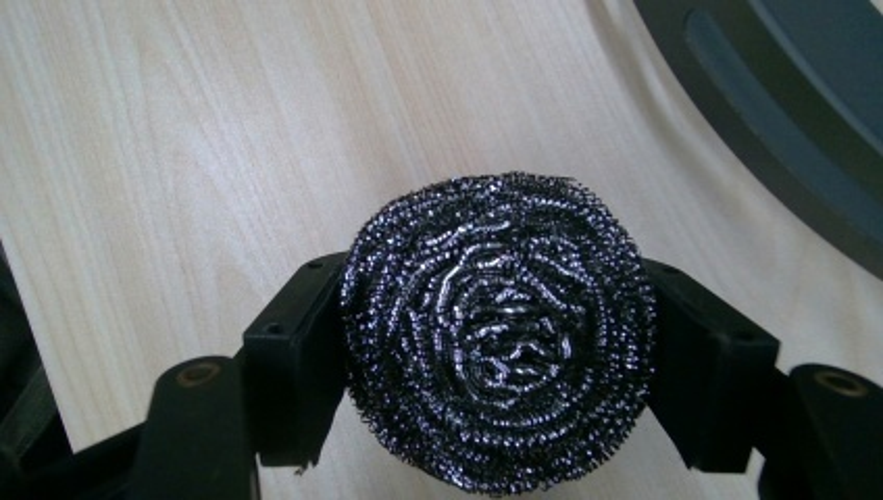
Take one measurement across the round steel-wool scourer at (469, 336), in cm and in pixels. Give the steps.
Physical span: about 4.7 cm
Edges: (347, 347), (652, 321)
Span in pixels = sqrt((652 - 347)^2 + (347 - 321)^2) = 306 px
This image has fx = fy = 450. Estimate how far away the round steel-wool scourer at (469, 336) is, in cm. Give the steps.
Depth = focal length * physical span / span in pixels = 450 * 4.7 / 306 = 6.9 cm
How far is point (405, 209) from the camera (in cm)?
7.1
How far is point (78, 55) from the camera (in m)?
0.158
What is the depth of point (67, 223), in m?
0.154
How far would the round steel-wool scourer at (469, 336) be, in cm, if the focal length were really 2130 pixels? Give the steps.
Depth = focal length * physical span / span in pixels = 2130 * 4.7 / 306 = 32.7 cm
